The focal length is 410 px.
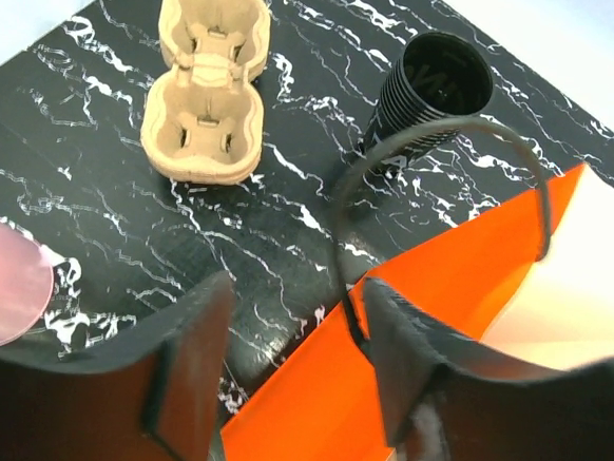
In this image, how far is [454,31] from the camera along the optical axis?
1.839ft

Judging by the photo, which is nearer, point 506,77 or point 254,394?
point 254,394

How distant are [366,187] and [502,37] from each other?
326 millimetres

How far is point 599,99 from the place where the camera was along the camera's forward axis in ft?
1.899

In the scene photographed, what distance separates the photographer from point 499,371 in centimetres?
6.5

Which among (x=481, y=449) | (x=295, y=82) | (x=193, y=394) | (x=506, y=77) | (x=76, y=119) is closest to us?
(x=481, y=449)

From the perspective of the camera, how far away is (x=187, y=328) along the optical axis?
3.59 inches

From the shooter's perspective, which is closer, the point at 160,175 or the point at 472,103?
the point at 472,103

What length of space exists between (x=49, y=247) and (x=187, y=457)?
358 mm

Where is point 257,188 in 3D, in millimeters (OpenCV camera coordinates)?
(-52, -45, 436)

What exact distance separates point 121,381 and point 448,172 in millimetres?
485

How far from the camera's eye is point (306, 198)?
1.456ft

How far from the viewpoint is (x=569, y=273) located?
0.163m

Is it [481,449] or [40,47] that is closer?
[481,449]

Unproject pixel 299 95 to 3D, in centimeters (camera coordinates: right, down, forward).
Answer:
(-0.9, -15.8, 48.0)

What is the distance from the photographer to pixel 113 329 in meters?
0.369

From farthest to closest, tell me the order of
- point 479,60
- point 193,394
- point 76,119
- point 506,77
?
1. point 506,77
2. point 76,119
3. point 479,60
4. point 193,394

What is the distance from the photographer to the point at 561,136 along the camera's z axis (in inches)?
21.48

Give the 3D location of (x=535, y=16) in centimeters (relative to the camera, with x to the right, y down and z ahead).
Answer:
(32.7, -30.7, 58.4)

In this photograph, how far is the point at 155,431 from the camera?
0.070 meters

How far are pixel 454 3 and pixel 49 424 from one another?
67.4 cm

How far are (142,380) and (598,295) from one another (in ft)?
0.564

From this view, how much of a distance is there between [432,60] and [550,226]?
0.896 feet
